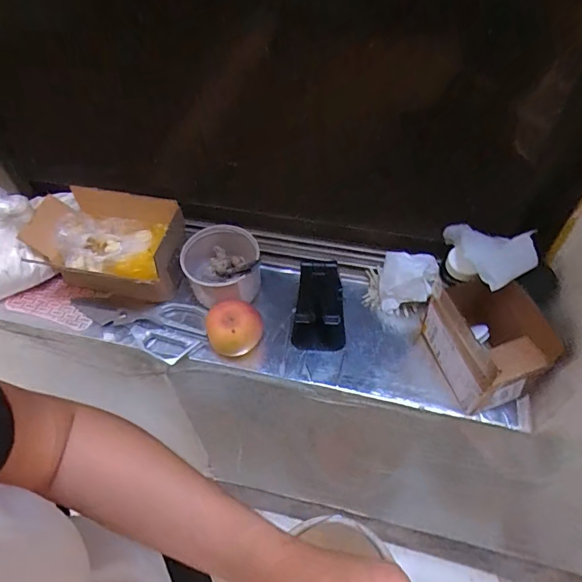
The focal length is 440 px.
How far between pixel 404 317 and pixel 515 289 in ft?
0.507

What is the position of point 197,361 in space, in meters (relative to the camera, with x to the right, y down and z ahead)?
(-0.130, 0.097, 0.612)

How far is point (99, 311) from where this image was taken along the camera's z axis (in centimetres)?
64.3

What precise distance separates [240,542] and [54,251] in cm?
51.6

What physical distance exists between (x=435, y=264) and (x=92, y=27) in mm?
479

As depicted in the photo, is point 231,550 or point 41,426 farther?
point 41,426

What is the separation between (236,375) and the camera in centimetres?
60.7

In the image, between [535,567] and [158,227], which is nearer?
[158,227]

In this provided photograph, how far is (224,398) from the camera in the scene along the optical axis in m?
0.690

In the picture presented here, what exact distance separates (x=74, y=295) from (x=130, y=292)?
0.284 feet

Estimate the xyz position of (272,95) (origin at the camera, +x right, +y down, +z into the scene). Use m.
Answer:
(-0.020, -0.215, 0.487)

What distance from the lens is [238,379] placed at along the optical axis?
61.8 centimetres

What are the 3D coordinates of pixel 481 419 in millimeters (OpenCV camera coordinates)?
(235, 158, 546)

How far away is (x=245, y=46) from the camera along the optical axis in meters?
0.380

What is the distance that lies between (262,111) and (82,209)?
0.346 m

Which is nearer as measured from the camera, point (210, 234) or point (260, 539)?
point (260, 539)

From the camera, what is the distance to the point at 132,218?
0.662 m

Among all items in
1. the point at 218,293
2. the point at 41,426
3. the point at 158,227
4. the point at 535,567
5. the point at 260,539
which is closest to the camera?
the point at 260,539

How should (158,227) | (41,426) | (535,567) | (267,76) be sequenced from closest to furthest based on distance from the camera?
(41,426) → (267,76) → (158,227) → (535,567)

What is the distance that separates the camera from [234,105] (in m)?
0.494

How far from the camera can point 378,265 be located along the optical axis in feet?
2.160

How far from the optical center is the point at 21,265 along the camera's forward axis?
61.2cm

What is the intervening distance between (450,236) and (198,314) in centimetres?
36.3
